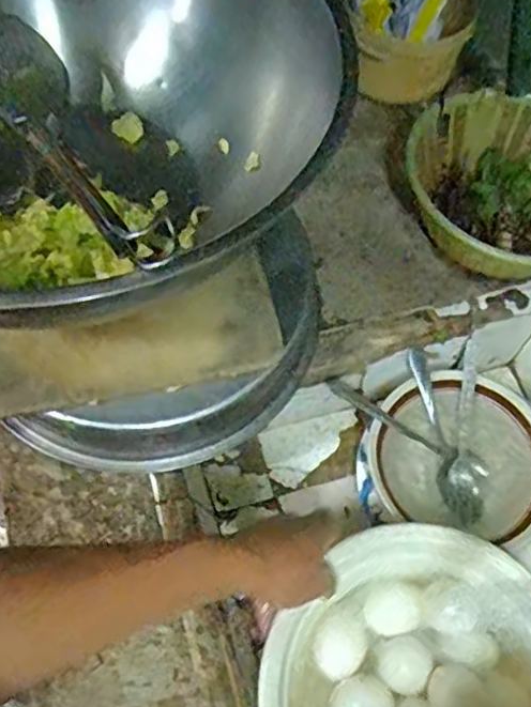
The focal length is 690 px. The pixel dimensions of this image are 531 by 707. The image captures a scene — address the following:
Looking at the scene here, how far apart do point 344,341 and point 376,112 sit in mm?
279

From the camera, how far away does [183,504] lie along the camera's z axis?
55.7 cm

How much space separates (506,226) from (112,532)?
450 mm

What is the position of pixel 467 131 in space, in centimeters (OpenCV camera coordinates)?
(20.4, -22.5, 68.6)

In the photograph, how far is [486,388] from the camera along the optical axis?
0.659m

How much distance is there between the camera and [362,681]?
0.570m

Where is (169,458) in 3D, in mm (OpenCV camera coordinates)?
(-78, 85, 559)

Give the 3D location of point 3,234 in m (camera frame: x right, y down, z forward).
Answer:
(-0.196, -0.089, 0.511)

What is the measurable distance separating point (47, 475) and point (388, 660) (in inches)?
12.54

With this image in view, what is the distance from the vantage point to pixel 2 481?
0.551 meters

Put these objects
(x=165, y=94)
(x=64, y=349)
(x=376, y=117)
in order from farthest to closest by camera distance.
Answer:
(x=376, y=117)
(x=165, y=94)
(x=64, y=349)

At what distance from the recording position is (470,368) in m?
0.663

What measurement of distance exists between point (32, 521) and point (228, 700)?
199mm

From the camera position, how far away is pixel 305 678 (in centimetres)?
56.4

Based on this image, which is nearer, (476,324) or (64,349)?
(64,349)

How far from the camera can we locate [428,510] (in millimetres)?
650

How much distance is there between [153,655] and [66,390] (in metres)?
0.202

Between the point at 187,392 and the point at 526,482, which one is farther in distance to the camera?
the point at 526,482

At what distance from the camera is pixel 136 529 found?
1.790ft

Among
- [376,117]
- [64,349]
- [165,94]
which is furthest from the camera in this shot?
[376,117]

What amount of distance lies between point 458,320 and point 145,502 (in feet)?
1.093

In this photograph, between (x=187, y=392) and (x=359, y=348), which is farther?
(x=359, y=348)

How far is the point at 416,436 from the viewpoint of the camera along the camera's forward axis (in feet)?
2.146
